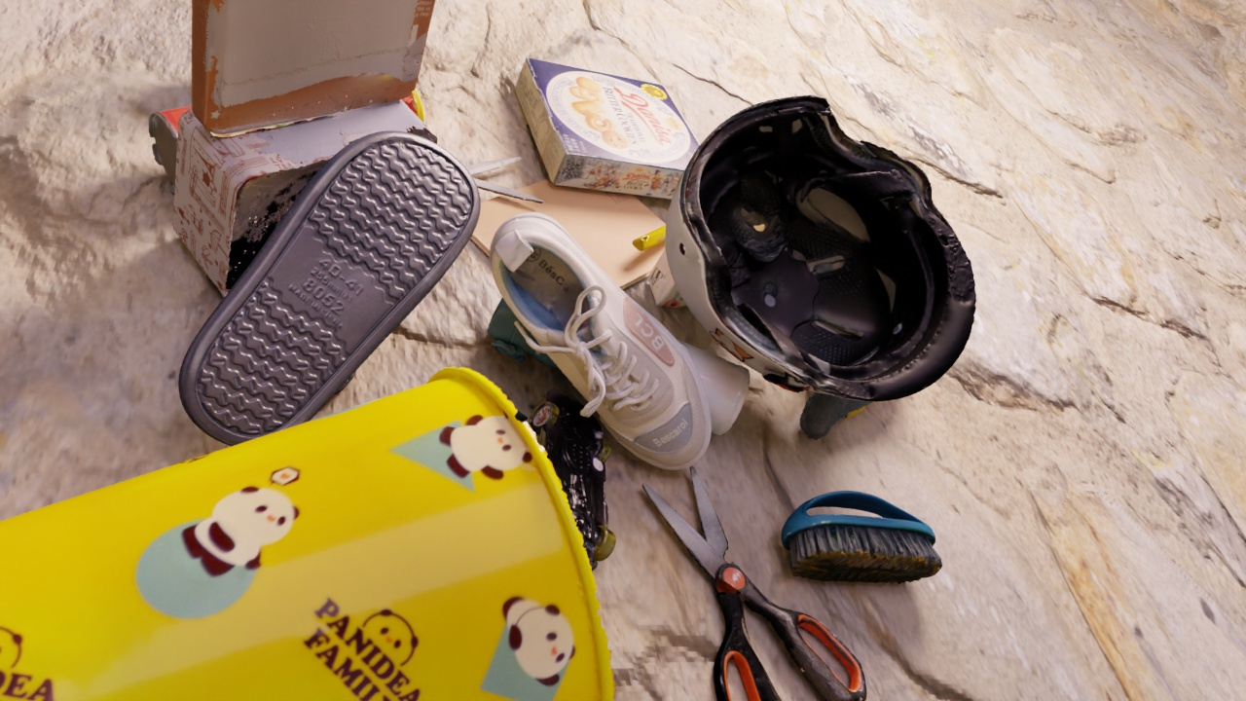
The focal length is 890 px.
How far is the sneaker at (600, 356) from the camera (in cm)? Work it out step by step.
Edges: (493, 236), (705, 450)
True size parallel to the image plane ≈ 22.7 cm
Apparent size = √((705 − 493)² + (450 − 236)²) = 301 px
Depth = focal length × true size / apparent size = 890 × 22.7 / 301 = 67.1 cm
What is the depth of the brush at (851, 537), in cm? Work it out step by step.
Edges: (780, 535), (936, 538)
True size parallel to the image plane ≈ 12.8 cm
Apparent size = √((936 − 780)² + (538 − 535)²) = 156 px
Depth = focal length × true size / apparent size = 890 × 12.8 / 156 = 73.0 cm
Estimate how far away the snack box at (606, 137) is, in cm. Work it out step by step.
Edges: (520, 108), (698, 144)
True size parallel to the image plane ≈ 19.9 cm
Apparent size = √((698 − 520)² + (144 − 108)²) = 182 px
Depth = focal length × true size / apparent size = 890 × 19.9 / 182 = 97.3 cm
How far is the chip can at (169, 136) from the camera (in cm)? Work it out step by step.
Edges: (152, 154), (417, 89)
True size parallel to the image plane ≈ 23.1 cm
Apparent size = √((417 − 152)² + (154 − 89)²) = 273 px
Depth = focal length × true size / apparent size = 890 × 23.1 / 273 = 75.3 cm
